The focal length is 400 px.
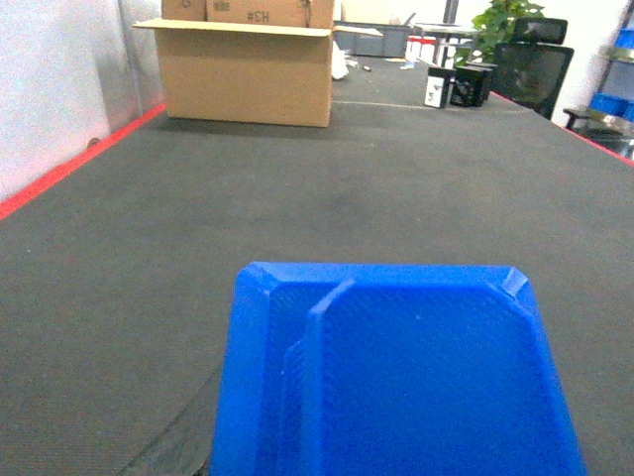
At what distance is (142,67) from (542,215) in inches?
44.99

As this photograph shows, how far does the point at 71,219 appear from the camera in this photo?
61.5 centimetres

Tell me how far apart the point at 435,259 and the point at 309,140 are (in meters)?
0.577

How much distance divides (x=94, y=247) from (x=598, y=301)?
0.672m

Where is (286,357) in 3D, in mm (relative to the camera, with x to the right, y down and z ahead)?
(-7, 20, 74)

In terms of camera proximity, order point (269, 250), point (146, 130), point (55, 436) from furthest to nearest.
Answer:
point (146, 130) → point (269, 250) → point (55, 436)

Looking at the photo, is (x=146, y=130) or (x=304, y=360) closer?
(x=304, y=360)

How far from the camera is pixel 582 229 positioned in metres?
0.683

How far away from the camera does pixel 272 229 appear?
61.9 centimetres

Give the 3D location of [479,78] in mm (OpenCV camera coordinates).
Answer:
(567, -627, 1468)

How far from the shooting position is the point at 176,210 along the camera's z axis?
0.658 meters

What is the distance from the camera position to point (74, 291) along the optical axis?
0.469 metres

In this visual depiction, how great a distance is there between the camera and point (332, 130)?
3.684 ft

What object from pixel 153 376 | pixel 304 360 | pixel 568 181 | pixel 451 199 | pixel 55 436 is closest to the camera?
pixel 304 360

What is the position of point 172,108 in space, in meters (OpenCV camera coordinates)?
(-0.427, -0.392, 1.114)

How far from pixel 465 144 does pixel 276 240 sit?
72.0 cm

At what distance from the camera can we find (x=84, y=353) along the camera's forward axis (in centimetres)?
39.0

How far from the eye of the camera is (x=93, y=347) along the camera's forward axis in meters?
0.396

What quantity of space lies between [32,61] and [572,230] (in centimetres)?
100.5

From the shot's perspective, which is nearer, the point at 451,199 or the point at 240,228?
the point at 240,228

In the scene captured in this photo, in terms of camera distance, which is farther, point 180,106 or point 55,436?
point 180,106

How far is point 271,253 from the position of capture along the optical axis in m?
0.559

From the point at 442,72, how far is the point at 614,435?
129.1 centimetres
